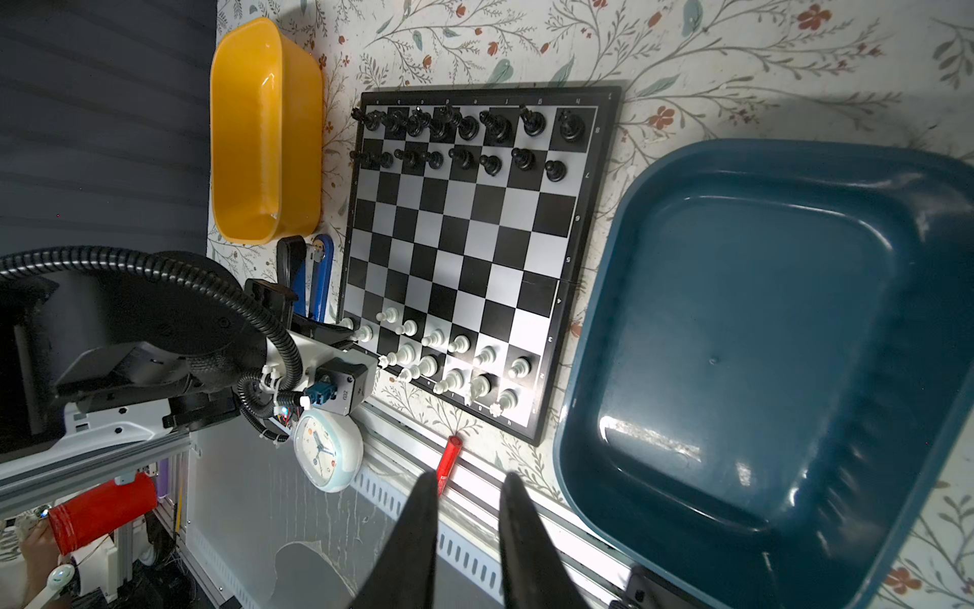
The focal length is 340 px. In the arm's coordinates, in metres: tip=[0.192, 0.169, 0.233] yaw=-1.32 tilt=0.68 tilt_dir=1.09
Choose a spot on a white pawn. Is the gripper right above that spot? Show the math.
White pawn: pixel (461, 343)
Going straight down, the gripper lands at: (594, 363)
Error right in the picture ≈ -0.128 m
Error up in the picture ≈ 0.001 m
Picture right, in the arm's axes = (cos(yaw), sin(yaw)) = (cos(-1.32), sin(-1.32)) = (0.248, -0.969)
Picture up, in the arm's axes = (-sin(yaw), cos(yaw)) = (0.969, 0.248)
Move = error right · picture right + error up · picture up = -0.128 · (0.248, -0.969) + 0.001 · (0.969, 0.248) = (-0.031, 0.124) m
Target = tip + move = (0.192, 0.169) + (-0.031, 0.124) = (0.161, 0.293) m
Length of the move = √((-0.031)² + 0.124²) = 0.128 m
Lined up (within 0.02 m)? 0.128 ≥ 0.02, so no
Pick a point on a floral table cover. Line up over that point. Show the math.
Floral table cover: pixel (854, 70)
Going straight down, the gripper lands at: (594, 363)
Error right in the picture ≈ 0.141 m
Error up in the picture ≈ 0.175 m
Picture right, in the arm's axes = (cos(yaw), sin(yaw)) = (cos(-1.32), sin(-1.32)) = (0.248, -0.969)
Picture up, in the arm's axes = (-sin(yaw), cos(yaw)) = (0.969, 0.248)
Move = error right · picture right + error up · picture up = 0.141 · (0.248, -0.969) + 0.175 · (0.969, 0.248) = (0.205, -0.093) m
Target = tip + move = (0.192, 0.169) + (0.205, -0.093) = (0.397, 0.076) m
Length of the move = √(0.205² + (-0.093)²) = 0.225 m
Lined up before moving (within 0.02 m)? 0.225 ≥ 0.02, so no
